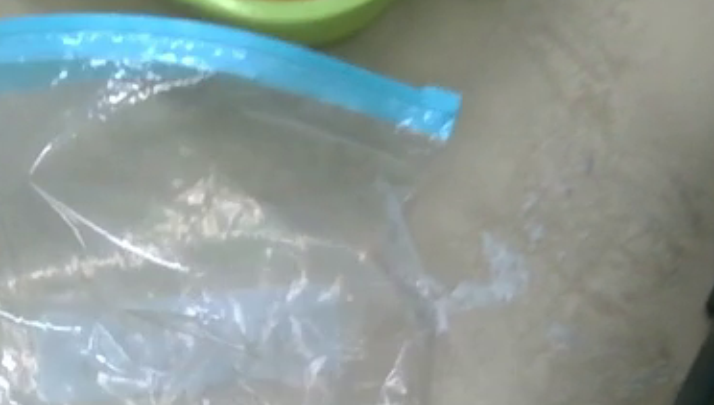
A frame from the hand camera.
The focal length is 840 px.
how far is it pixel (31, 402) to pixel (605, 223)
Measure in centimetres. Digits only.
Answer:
25.7
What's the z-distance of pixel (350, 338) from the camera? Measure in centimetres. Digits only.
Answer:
36.4
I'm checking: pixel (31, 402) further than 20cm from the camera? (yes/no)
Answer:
Yes
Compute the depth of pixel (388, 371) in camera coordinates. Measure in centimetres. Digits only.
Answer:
36.0
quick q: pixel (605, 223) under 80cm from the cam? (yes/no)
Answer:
Yes
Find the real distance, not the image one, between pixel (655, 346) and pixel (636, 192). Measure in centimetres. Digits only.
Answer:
7.3
